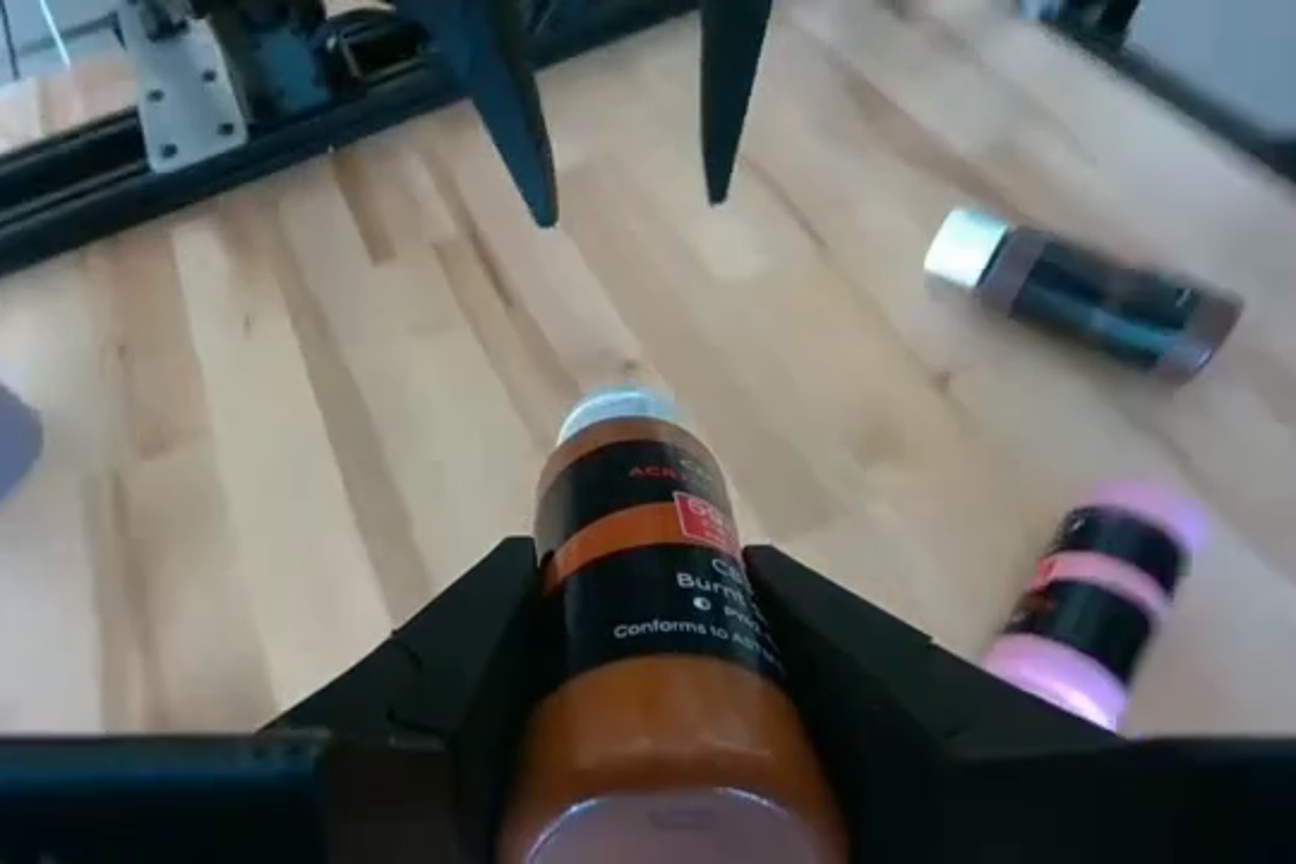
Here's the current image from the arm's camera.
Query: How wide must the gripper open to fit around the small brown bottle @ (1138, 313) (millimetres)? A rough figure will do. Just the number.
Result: 30
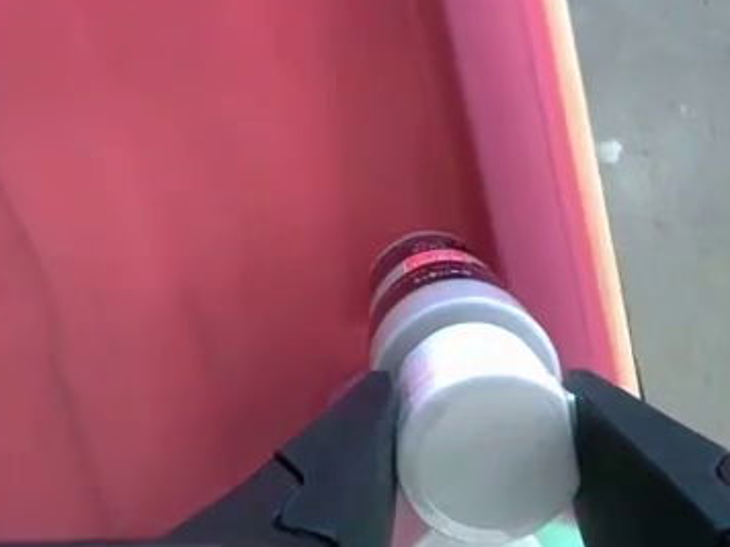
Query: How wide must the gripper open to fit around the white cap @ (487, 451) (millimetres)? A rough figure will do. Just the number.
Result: 23
